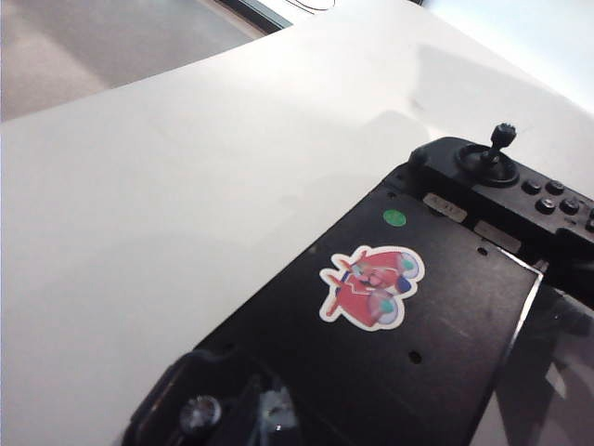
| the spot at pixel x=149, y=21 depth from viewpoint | 1570 millimeters |
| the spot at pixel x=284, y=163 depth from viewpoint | 227 millimeters |
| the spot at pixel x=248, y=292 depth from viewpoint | 174 millimeters |
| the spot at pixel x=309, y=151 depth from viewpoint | 239 millimeters |
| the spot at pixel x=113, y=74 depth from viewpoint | 1325 millimeters |
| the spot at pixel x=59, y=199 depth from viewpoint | 176 millimeters |
